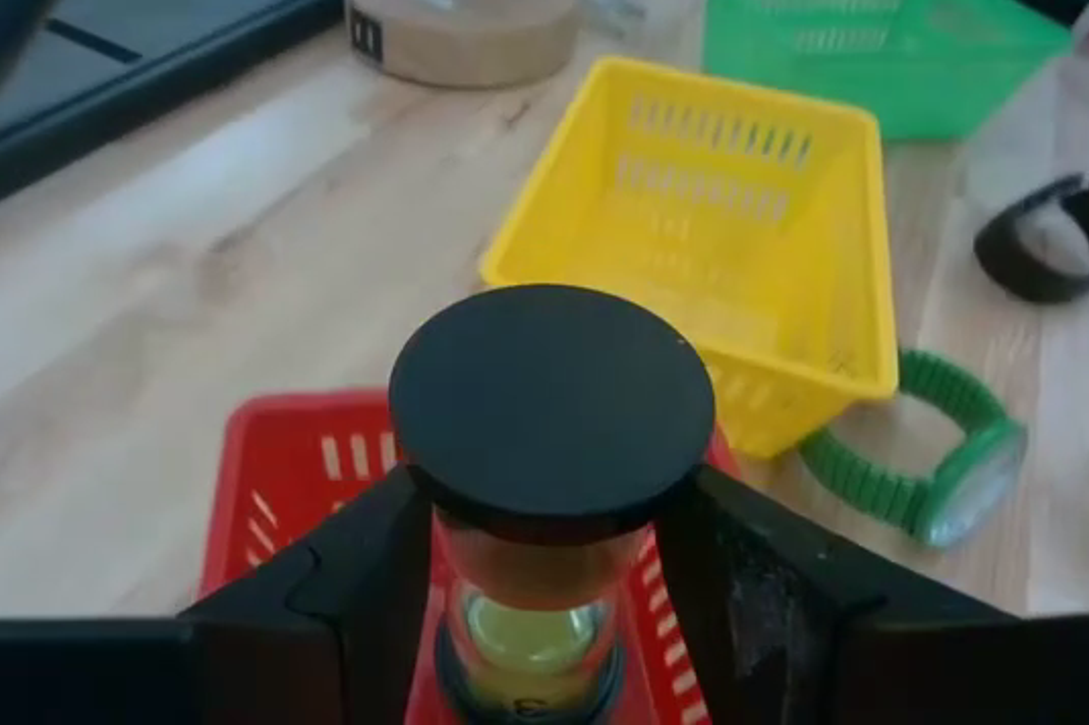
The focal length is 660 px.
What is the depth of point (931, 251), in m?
0.29
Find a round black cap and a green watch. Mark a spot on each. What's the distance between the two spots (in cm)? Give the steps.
Round black cap: at (554, 400), depth ≈ 9.2 cm
Green watch: at (939, 508), depth ≈ 17.8 cm
Offset across the image ≈ 11.9 cm
Depth offset = 17.8 − 9.2 = 8.6 cm
Total distance = √(offset across the image² + depth offset²) = √(11.9² + 8.6²) = 14.7 cm
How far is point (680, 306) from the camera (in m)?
0.26
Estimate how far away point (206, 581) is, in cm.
12.7
